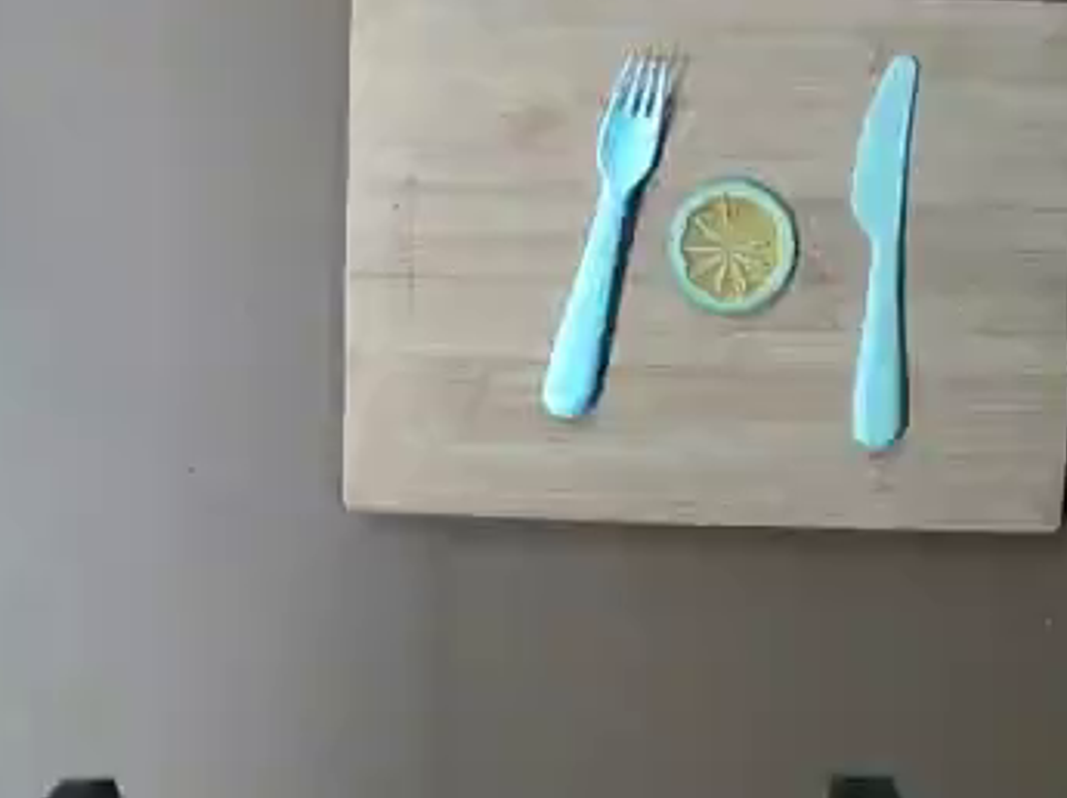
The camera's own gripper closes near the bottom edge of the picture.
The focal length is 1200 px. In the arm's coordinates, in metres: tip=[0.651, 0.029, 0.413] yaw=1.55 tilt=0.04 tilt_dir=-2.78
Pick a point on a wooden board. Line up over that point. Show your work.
Wooden board: pixel (453, 397)
Going straight down, the gripper lands at: (548, 418)
Gap right in the picture ≈ -0.044 m
Gap up in the picture ≈ 0.010 m
Picture right, in the arm's axes = (cos(yaw), sin(yaw)) = (cos(1.55), sin(1.55)) = (0.021, 1.000)
Picture up, in the arm's axes = (-sin(yaw), cos(yaw)) = (-1.000, 0.021)
Move = gap right × picture right + gap up × picture up = -0.044 × (0.021, 1.000) + 0.010 × (-1.000, 0.021) = (-0.011, -0.044) m
Target = tip + move = (0.651, 0.029) + (-0.011, -0.044) = (0.640, -0.015) m
Length of the move = √((-0.011)² + (-0.044)²) = 0.045 m
Lined up before the move (within 0.02 m)? 0.045 ≥ 0.02, so no
